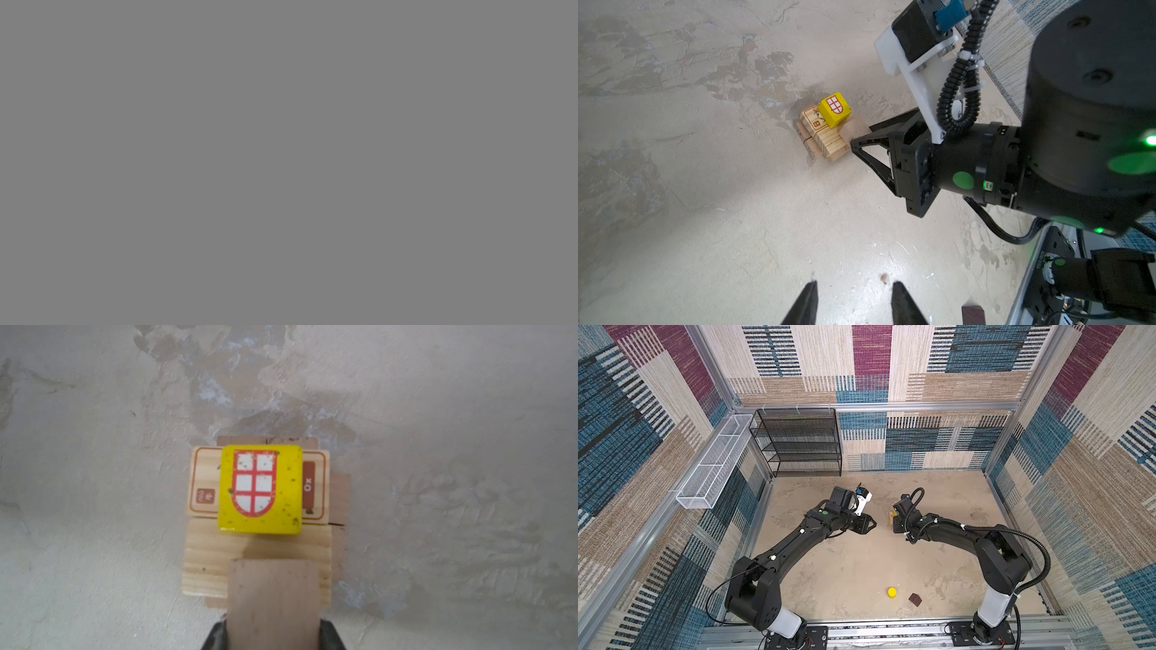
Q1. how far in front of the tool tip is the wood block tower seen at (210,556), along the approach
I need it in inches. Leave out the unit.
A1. 1.1

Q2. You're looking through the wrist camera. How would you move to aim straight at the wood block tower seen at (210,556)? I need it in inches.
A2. left: 0.9 / up: 0.4

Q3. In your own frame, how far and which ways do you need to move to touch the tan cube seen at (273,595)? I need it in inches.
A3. right: 0.1 / up: 0.7 / forward: 0.1

